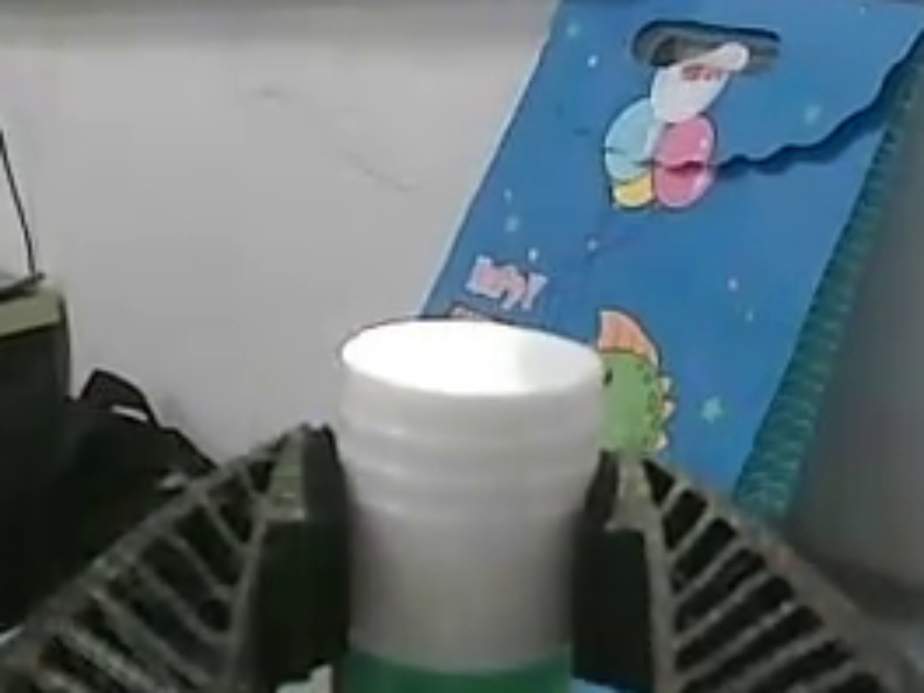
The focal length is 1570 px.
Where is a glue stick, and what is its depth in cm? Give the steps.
Pixel: (470, 418)
Edges: (336, 666), (567, 673)
Size in the image = √((567 - 336)² + (673 - 666)²) = 231 px
Real size ≈ 1.8 cm
Distance = focal length × real size / size in the image = 1570 × 1.8 / 231 = 12.2 cm
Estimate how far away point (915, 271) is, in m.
0.568
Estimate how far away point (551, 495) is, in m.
0.121
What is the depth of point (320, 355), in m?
0.950
